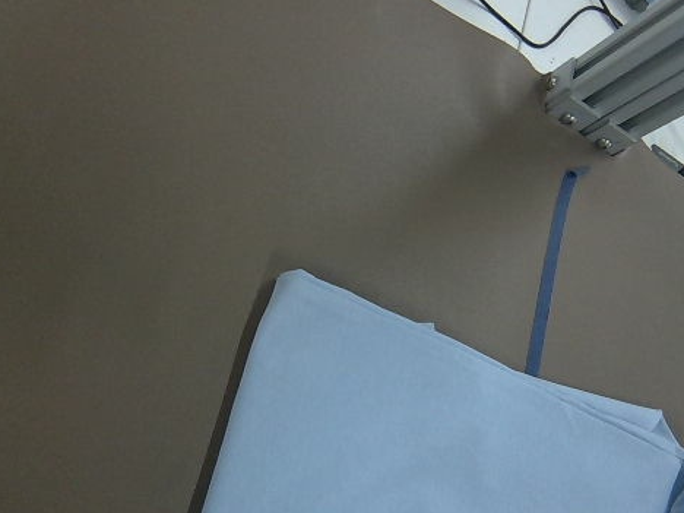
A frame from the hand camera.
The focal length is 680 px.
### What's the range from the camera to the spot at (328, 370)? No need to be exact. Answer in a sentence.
The camera sees the spot at (328, 370) at a depth of 33 centimetres.

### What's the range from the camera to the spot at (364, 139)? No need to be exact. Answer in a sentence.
The camera sees the spot at (364, 139) at a depth of 38 centimetres.

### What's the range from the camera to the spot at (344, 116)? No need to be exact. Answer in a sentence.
The camera sees the spot at (344, 116) at a depth of 38 centimetres.

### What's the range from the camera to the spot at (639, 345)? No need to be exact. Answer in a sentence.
The camera sees the spot at (639, 345) at a depth of 44 centimetres.

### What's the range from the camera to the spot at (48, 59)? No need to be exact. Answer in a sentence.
The camera sees the spot at (48, 59) at a depth of 31 centimetres.

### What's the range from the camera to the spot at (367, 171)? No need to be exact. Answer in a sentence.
The camera sees the spot at (367, 171) at a depth of 37 centimetres.

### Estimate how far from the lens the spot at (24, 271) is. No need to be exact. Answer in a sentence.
The camera sees the spot at (24, 271) at a depth of 28 centimetres.

